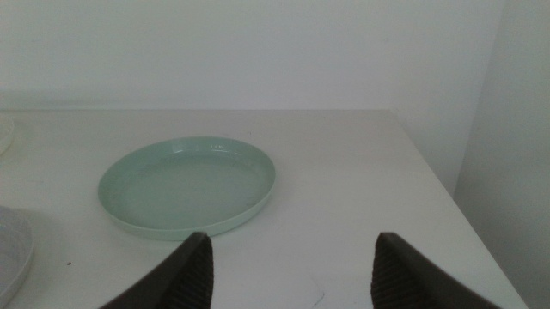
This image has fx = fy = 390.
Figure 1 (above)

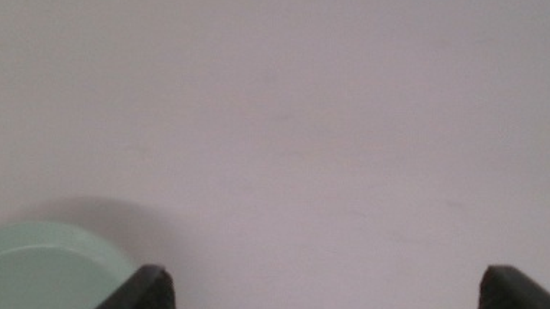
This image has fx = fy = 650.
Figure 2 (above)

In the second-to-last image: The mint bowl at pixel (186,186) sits 44 centimetres from the camera.
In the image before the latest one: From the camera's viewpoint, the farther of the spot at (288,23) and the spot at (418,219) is the spot at (288,23).
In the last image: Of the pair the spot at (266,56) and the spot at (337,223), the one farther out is the spot at (266,56).
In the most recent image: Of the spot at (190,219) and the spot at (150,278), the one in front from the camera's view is the spot at (150,278).
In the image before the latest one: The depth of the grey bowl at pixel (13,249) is 35 centimetres.
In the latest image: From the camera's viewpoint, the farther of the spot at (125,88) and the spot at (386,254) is the spot at (125,88).
